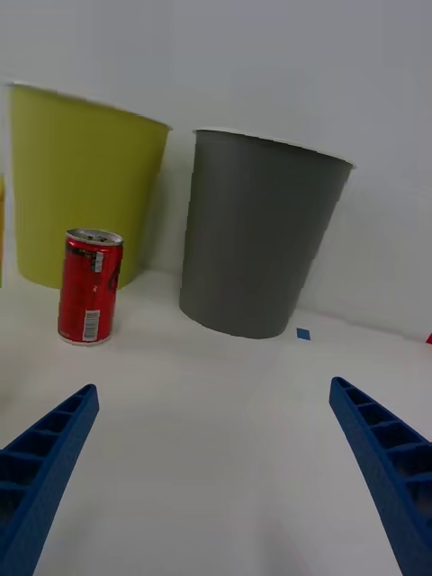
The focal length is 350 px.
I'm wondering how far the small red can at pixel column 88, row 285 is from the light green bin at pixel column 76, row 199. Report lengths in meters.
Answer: 0.150 m
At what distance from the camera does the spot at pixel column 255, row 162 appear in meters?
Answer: 0.363 m
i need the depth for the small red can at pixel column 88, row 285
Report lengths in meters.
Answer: 0.319 m
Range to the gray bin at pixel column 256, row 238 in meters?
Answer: 0.395 m
